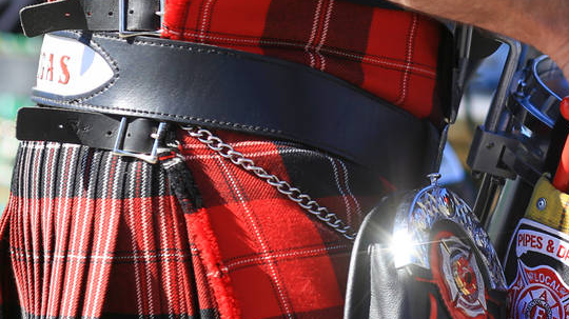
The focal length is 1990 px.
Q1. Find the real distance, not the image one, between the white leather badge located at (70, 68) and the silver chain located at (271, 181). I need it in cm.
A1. 17.2 centimetres

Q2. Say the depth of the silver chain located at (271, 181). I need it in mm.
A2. 1430 millimetres

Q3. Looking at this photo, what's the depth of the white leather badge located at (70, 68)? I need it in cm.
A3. 145.0 centimetres

